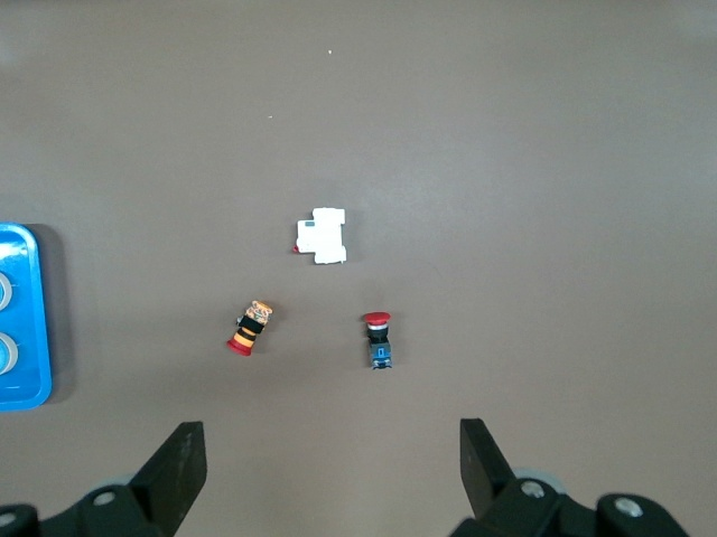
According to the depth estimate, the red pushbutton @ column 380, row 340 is 25 in from the camera.
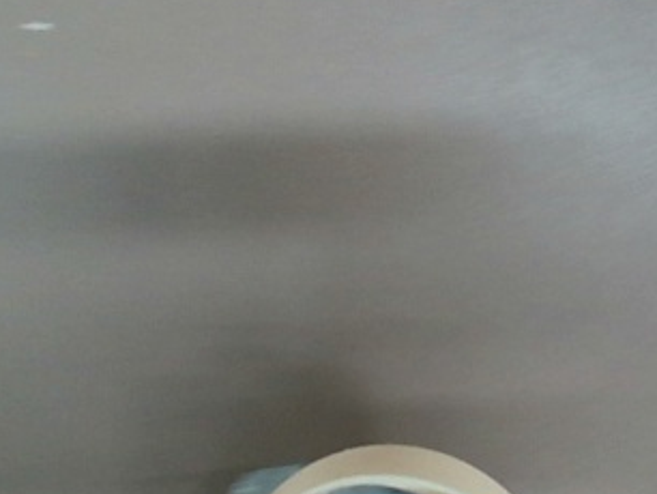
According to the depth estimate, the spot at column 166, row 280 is 10 in from the camera.
